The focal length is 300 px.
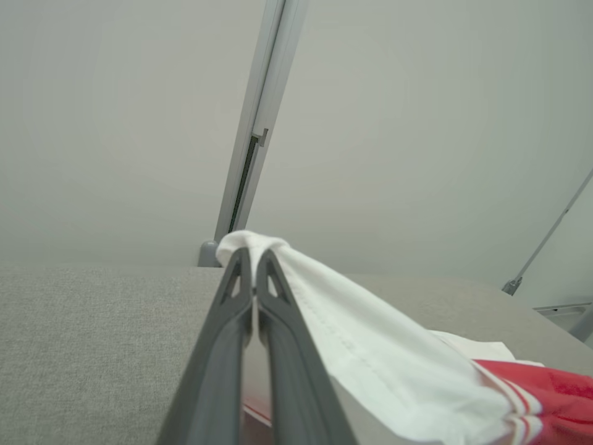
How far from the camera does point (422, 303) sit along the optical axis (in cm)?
42.1

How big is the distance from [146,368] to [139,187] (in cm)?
44.7

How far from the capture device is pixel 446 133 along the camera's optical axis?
0.735 m

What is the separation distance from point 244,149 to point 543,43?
70.6 centimetres

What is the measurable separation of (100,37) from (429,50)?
0.602 m

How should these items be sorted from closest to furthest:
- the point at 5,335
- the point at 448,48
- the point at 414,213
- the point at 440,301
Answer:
the point at 5,335 → the point at 440,301 → the point at 448,48 → the point at 414,213

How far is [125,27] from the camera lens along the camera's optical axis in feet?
1.433

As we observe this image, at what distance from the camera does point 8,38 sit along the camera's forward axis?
378mm

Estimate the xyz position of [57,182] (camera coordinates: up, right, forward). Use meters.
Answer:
(0.073, -0.428, 0.489)

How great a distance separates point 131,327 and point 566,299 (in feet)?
5.279

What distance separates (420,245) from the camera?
2.880 ft

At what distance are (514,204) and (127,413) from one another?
1063mm

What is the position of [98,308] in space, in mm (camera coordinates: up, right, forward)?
(-71, -164, 228)

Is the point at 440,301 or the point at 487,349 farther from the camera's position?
the point at 440,301

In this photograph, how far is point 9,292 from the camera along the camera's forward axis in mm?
213

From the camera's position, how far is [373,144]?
0.685 m

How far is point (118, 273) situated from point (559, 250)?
135.4cm

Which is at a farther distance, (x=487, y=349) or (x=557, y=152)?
(x=557, y=152)

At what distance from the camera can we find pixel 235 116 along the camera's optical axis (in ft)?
1.870

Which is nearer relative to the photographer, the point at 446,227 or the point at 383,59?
the point at 383,59

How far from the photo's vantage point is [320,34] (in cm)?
55.1

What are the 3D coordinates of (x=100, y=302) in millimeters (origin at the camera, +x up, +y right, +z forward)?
(-68, -167, 234)

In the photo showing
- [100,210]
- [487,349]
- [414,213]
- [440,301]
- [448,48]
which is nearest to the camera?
[487,349]
